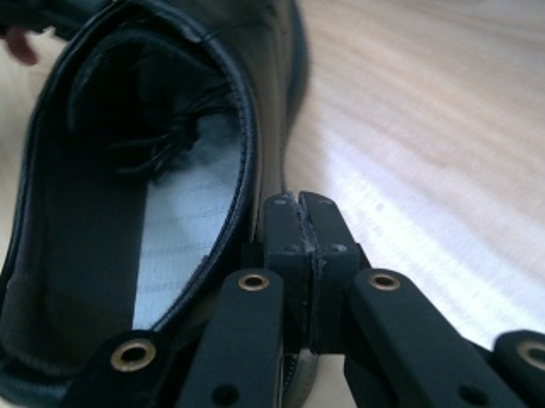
Q1. How far do you reckon the spot at pixel column 409, row 39 is from the spot at pixel column 177, row 254? [millimeters] No need to be exact. Answer in a sentence.
A1. The spot at pixel column 409, row 39 and the spot at pixel column 177, row 254 sit about 170 mm from each other.

Q2. please estimate depth for the spot at pixel column 544, row 150
[millimeters] No need to be exact. Answer in a sentence.
A2. The depth of the spot at pixel column 544, row 150 is 159 mm.

Q3. depth of the spot at pixel column 114, row 96
[millimeters] No need to be exact. Answer in a sentence.
A3. Looking through the camera, the spot at pixel column 114, row 96 is about 182 mm away.

Q4. how far away is the spot at pixel column 530, row 318 from the camera in this shot
[millimeters] No need to be exact. Answer in a sentence.
A4. The camera depth at the spot at pixel column 530, row 318 is 136 mm.

Q5. What distance separates the spot at pixel column 409, row 39 from the camera? [millimeters] No need to be exact. Answer in a sentence.
A5. In camera coordinates, the spot at pixel column 409, row 39 has a depth of 203 mm.

Q6. The spot at pixel column 406, row 116 is how far from the camera? [millimeters] No need to be exact. Answer in a sentence.
A6. The estimated depth of the spot at pixel column 406, row 116 from the camera is 185 mm.

Q7. How far apart are the spot at pixel column 118, row 79 and the spot at pixel column 544, row 150 in real space, point to point? [millimeters] No need to be exact. Answer in a sentence.
A7. Measured in 3D, the distance from the spot at pixel column 118, row 79 to the spot at pixel column 544, row 150 is 196 mm.

Q8. does the camera sit more than 400 mm from the spot at pixel column 118, row 79
A8. No

